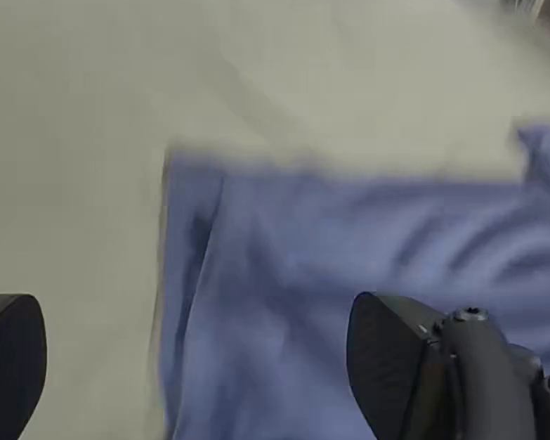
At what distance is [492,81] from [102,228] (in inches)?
26.46

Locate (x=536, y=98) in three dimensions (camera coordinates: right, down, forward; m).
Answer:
(0.503, -0.190, 0.637)

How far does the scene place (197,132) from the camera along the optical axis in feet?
1.201

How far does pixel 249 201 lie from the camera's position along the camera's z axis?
330mm

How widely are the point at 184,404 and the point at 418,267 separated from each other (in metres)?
0.211

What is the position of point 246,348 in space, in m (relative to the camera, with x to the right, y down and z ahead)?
(-0.016, 0.084, 0.254)

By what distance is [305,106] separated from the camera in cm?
43.6

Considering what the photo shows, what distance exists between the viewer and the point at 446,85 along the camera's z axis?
1.856 feet

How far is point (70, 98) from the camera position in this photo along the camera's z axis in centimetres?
35.2

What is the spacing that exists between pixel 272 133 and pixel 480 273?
0.241 m

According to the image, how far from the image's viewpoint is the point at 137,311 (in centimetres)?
25.0

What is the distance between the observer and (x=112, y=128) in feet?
1.118

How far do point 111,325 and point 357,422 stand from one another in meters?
0.169

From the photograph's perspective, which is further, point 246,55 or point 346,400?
point 246,55

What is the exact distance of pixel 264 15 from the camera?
57.3 centimetres

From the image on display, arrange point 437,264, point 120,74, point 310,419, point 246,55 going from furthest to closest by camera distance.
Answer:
point 246,55, point 120,74, point 437,264, point 310,419

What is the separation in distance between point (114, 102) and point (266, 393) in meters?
0.301

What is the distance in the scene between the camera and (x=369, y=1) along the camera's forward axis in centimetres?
74.4

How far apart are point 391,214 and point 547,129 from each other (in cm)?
36.8

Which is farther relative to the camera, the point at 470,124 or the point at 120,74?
the point at 470,124

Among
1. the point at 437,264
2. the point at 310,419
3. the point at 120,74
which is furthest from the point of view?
the point at 120,74

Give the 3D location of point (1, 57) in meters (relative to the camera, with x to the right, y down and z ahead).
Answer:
(-0.323, -0.179, 0.363)

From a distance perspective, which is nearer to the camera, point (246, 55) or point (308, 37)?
point (246, 55)
